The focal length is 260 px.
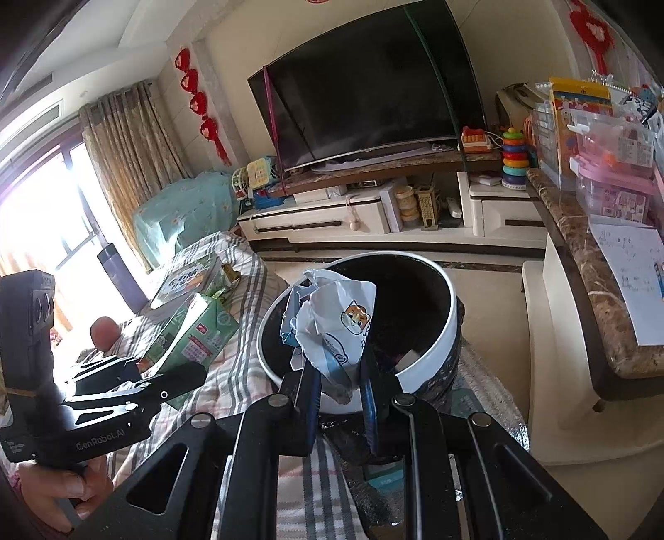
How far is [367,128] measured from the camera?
1123mm

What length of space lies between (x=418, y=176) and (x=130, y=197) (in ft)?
8.271

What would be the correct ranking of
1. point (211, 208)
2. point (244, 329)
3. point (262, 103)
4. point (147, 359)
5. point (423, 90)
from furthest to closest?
point (211, 208), point (262, 103), point (423, 90), point (244, 329), point (147, 359)

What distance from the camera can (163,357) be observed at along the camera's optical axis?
5.68 inches

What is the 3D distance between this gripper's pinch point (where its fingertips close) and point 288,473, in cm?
11.8

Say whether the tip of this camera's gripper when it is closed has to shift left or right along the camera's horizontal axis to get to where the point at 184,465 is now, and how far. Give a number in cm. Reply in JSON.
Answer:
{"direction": "left", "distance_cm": 4.1}

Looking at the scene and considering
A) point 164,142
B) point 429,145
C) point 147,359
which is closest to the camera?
point 147,359

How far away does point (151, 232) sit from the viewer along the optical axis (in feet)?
5.591

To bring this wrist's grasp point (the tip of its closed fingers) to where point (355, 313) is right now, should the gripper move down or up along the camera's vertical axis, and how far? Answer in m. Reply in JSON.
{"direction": "up", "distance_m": 0.023}

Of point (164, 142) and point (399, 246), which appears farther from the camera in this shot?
point (164, 142)

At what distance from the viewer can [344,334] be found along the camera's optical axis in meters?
0.111

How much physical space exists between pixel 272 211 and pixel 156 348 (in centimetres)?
148.6

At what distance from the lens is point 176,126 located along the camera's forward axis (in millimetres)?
1936

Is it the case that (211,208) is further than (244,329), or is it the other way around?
(211,208)

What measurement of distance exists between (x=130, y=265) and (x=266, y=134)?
1847 millimetres

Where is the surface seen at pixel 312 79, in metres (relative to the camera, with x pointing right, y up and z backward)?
(-0.132, 1.083, -1.022)

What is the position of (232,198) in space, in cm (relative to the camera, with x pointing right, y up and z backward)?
(-80.5, 65.7, -176.5)

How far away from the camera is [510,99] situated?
2.339 ft

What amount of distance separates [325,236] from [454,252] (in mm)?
702

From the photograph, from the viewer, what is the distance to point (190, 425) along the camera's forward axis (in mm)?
60

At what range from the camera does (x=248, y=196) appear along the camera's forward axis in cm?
172.1

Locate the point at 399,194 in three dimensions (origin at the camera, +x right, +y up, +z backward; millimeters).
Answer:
(285, 415, -1108)

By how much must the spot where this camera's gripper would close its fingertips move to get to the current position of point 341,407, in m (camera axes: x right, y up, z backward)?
(0.002, -0.057, -0.049)

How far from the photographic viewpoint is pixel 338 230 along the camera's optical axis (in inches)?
53.49

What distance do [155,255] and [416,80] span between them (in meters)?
2.283

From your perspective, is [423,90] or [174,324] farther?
[423,90]

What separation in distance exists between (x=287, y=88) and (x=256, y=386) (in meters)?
1.513
